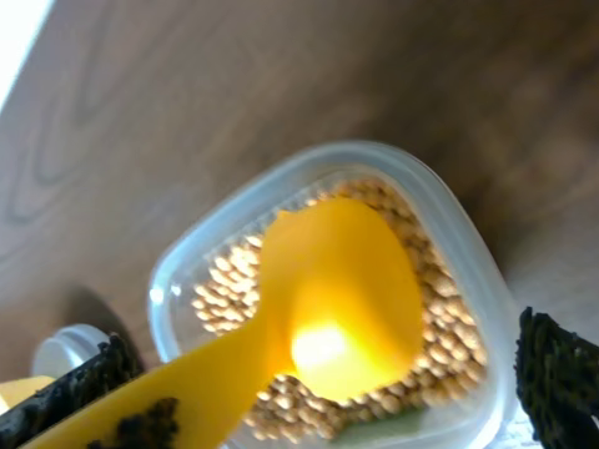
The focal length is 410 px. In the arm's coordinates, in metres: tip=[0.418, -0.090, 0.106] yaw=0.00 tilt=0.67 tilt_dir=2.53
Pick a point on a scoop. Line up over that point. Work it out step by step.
Scoop: pixel (332, 332)
Where the gripper would land: (358, 340)
Gap right in the picture: about -0.007 m
Gap up in the picture: about 0.002 m
Picture right, in the arm's axes = (cos(yaw), sin(yaw)) = (cos(0.00), sin(0.00)) = (1.000, 0.000)
Picture up, in the arm's axes = (-sin(yaw), cos(yaw)) = (0.000, 1.000)
Move = gap right * picture right + gap up * picture up = -0.007 * (1.000, 0.000) + 0.002 * (0.000, 1.000) = (-0.007, 0.002) m
Target = tip + move = (0.418, -0.090) + (-0.007, 0.002) = (0.411, -0.088) m
Length of the move = sqrt((-0.007)^2 + 0.002^2) = 0.007 m
Already lined up (within 0.02 m)? 0.007 < 0.02, so yes
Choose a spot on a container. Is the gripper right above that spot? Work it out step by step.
Container: pixel (462, 424)
Where the gripper would land: (358, 340)
Gap right in the picture: about 0.022 m
Gap up in the picture: about -0.033 m
Picture right, in the arm's axes = (cos(yaw), sin(yaw)) = (cos(0.00), sin(0.00)) = (1.000, 0.000)
Picture up, in the arm's axes = (-sin(yaw), cos(yaw)) = (0.000, 1.000)
Move = gap right * picture right + gap up * picture up = 0.022 * (1.000, 0.000) + (-0.033) * (0.000, 1.000) = (0.022, -0.033) m
Target = tip + move = (0.418, -0.090) + (0.022, -0.033) = (0.440, -0.123) m
Length of the move = sqrt(0.022^2 + (-0.033)^2) = 0.040 m
Lined up (within 0.02 m)? 0.040 >= 0.02, so no
